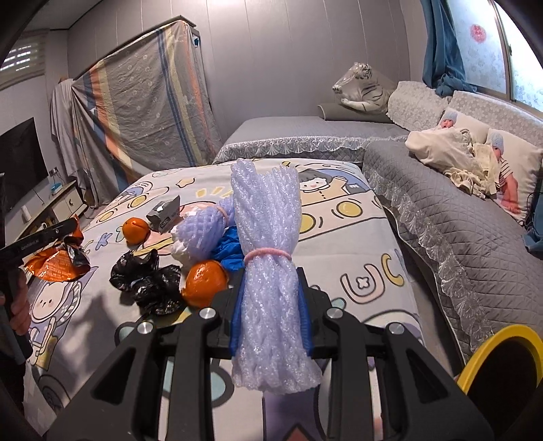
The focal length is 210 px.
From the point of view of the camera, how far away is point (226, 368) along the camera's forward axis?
15.5cm

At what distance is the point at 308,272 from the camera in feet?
0.792

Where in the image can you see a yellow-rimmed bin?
(502, 343)

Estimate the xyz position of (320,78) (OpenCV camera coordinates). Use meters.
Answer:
(0.495, -1.442, 1.724)

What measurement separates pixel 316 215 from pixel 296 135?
1.068 metres

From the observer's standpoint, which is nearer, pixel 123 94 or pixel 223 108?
pixel 123 94

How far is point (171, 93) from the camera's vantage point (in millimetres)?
1357

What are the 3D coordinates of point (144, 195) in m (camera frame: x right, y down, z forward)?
(-0.339, -0.066, 0.481)

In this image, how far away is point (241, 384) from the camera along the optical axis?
0.065 meters

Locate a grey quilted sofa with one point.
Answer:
[458, 210]

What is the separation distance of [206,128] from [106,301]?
1.708 metres

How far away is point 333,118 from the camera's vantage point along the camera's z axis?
66.79 inches

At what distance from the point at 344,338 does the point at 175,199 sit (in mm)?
373

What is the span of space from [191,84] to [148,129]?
1.862ft

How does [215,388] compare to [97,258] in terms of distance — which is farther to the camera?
[97,258]

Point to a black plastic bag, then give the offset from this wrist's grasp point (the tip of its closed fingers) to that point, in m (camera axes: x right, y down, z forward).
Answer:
(149, 281), offset (-0.151, 0.039, 0.088)

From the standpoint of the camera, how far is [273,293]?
0.302 ft

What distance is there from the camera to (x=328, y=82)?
1.742 meters

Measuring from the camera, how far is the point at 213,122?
67.01 inches

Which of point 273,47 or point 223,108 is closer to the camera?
point 273,47
